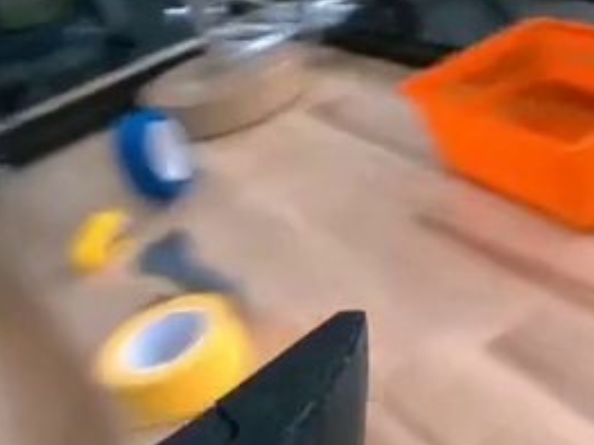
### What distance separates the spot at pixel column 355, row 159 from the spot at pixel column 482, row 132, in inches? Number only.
5.6

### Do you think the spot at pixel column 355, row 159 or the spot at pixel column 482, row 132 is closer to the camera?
spot at pixel column 482, row 132

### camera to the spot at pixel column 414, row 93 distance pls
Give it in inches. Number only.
16.5

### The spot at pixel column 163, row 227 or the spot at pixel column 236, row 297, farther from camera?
spot at pixel column 163, row 227

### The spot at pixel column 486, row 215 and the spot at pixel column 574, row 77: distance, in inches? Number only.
4.6

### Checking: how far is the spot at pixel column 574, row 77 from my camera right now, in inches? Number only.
16.9

